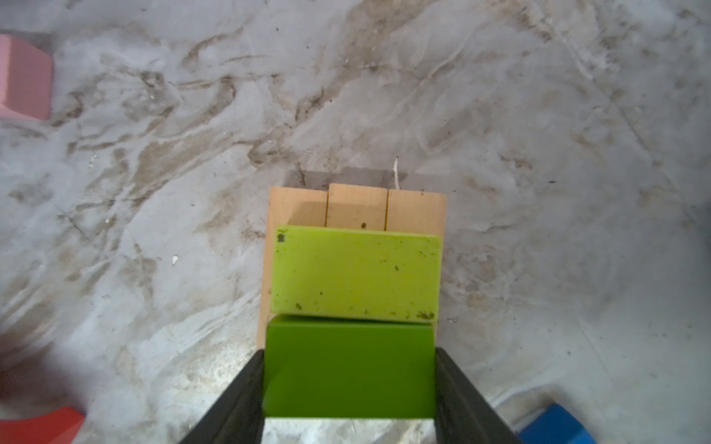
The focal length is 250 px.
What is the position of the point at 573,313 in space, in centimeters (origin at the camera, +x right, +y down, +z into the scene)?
(10.6, 4.2, 11.8)

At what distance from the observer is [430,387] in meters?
0.09

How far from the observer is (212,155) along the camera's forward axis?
0.390 feet

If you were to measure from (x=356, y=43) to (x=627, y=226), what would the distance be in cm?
15.3

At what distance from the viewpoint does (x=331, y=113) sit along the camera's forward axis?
11.9 centimetres

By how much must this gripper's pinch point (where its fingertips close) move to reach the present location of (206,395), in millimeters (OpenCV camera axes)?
(-66, 27, 24)

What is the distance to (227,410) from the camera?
66mm

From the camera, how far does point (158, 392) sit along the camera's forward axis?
11.8 cm

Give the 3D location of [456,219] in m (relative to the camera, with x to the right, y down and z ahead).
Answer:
(0.050, 0.000, 0.119)

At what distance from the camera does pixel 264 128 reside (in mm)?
119

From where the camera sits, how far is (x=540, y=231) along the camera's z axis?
119mm

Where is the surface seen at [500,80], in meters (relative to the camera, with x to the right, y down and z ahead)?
(0.072, -0.062, 0.119)

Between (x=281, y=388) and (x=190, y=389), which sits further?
(x=190, y=389)

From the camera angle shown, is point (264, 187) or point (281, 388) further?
point (264, 187)

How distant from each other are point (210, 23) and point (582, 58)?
0.585 feet

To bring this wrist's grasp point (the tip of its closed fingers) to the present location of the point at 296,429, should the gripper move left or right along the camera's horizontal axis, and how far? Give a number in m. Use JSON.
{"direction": "left", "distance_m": 0.024}

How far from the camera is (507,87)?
119 mm

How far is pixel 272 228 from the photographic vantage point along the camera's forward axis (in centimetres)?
10.4

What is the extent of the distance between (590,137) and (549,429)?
0.13 metres

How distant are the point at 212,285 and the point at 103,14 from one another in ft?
0.43

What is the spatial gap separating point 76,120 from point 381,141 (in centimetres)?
14.6

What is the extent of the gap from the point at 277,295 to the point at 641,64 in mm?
193

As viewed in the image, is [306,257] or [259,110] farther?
[259,110]

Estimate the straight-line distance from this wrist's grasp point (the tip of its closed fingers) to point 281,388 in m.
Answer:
0.02

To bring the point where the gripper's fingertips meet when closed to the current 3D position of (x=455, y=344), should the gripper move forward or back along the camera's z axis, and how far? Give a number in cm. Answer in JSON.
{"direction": "forward", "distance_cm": 2.4}
